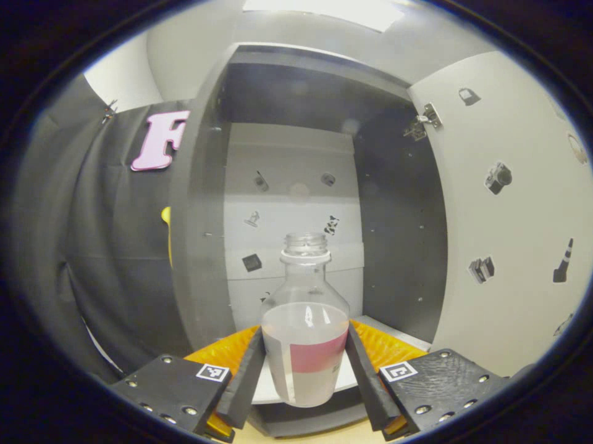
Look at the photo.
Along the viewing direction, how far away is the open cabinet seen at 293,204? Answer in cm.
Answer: 48.7cm
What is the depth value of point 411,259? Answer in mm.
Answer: 349mm
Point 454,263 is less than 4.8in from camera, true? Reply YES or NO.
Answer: NO
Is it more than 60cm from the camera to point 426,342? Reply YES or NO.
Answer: NO
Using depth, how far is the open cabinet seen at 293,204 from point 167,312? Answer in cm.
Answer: 61.4cm
